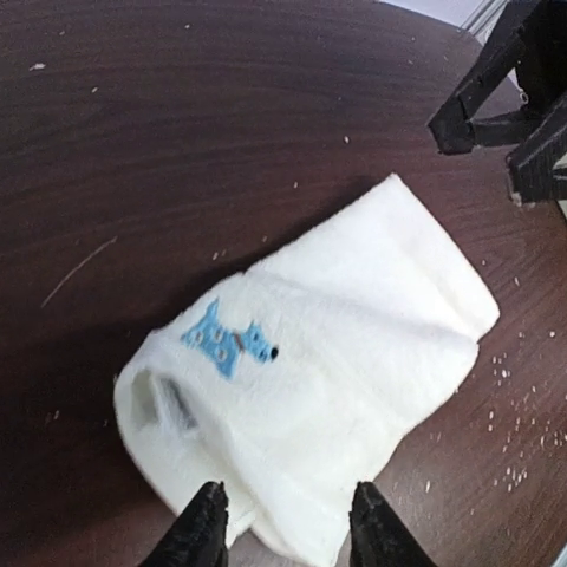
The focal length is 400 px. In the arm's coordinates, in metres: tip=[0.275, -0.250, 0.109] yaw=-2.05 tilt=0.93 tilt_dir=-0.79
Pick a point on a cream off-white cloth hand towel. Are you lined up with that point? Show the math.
Cream off-white cloth hand towel: at (282, 389)
Where the gripper would land if lowered vertically: (210, 484)
Error right in the image ≈ 0.031 m
Error up in the image ≈ 0.049 m
Image right, in the arm's axes = (cos(yaw), sin(yaw)) = (cos(-2.05), sin(-2.05)) = (-0.461, -0.887)
Image up, in the arm's axes = (-sin(yaw), cos(yaw)) = (0.887, -0.461)
Move = error right * image right + error up * image up = 0.031 * (-0.461, -0.887) + 0.049 * (0.887, -0.461) = (0.029, -0.050) m
New position = tip + move = (0.275, -0.250) + (0.029, -0.050) = (0.304, -0.300) m
Length of the move = sqrt(0.029^2 + (-0.050)^2) = 0.058 m
Lined up (within 0.02 m)? 0.058 >= 0.02, so no
